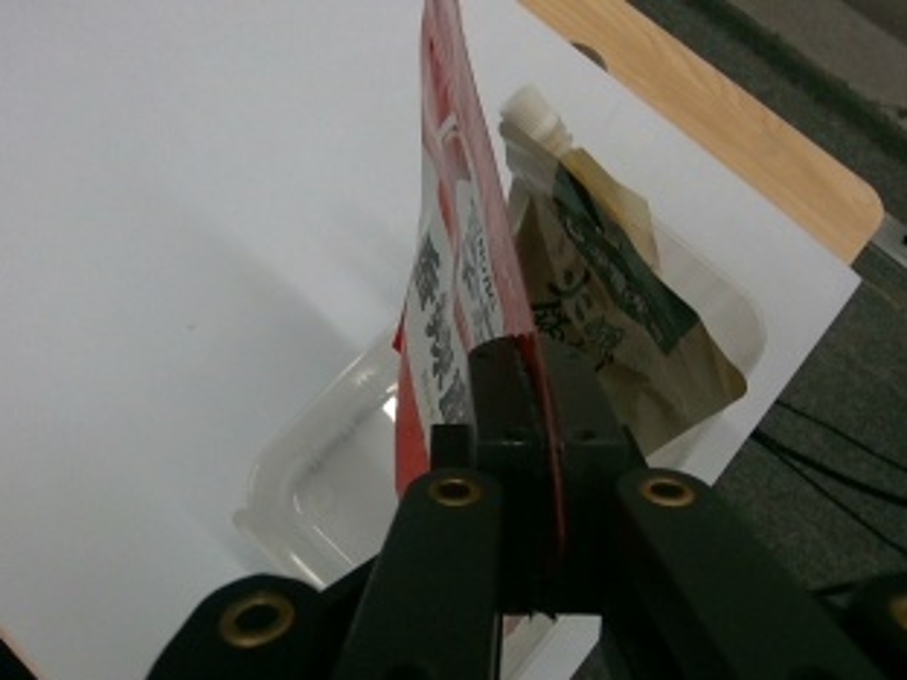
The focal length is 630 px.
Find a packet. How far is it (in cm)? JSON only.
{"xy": [606, 309], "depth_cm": 25.9}
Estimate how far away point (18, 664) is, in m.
0.307
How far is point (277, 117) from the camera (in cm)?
41.4
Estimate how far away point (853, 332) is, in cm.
119.4
